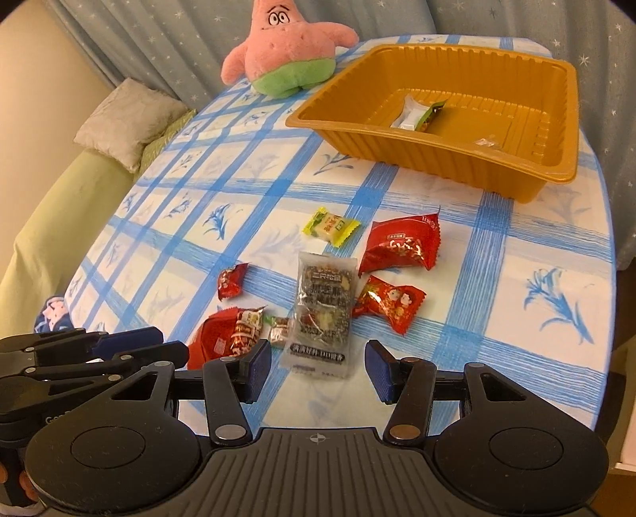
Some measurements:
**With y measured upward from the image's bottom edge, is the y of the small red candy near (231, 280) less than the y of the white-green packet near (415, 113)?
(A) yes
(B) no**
(A) yes

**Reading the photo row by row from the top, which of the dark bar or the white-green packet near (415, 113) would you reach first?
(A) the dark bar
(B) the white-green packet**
(B) the white-green packet

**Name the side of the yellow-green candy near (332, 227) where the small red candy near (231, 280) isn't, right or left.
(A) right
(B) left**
(A) right

